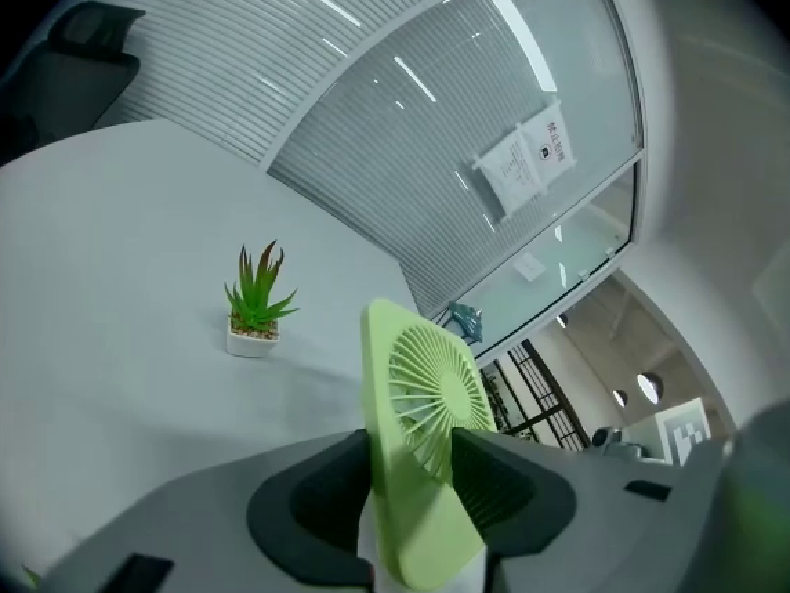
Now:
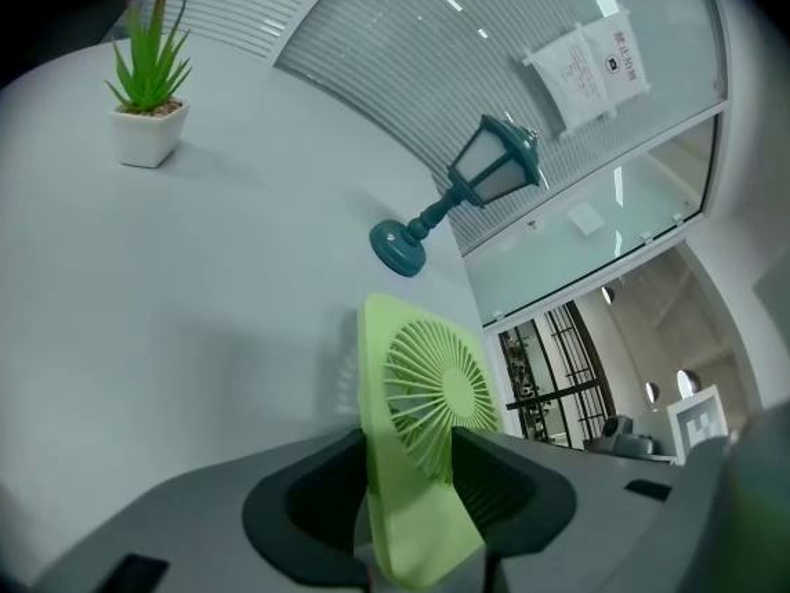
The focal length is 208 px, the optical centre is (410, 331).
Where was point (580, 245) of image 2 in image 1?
[527, 290]
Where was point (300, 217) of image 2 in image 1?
[351, 372]
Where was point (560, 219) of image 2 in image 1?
[507, 271]
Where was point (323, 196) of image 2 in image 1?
[354, 347]
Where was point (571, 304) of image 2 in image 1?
[526, 342]
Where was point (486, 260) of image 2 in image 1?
hidden
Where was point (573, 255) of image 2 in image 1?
[522, 300]
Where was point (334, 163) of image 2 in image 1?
[348, 307]
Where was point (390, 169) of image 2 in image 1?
[377, 287]
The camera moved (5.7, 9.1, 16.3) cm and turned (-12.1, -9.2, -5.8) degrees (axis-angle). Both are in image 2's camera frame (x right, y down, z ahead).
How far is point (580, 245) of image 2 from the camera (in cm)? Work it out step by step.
Match in image 1: (527, 290)
Lens distortion: too large to triangulate
Depth ≈ 131.4 cm
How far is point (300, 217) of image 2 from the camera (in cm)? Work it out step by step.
Match in image 1: (351, 372)
Lens distortion: too large to triangulate
Depth ≈ 16.0 cm
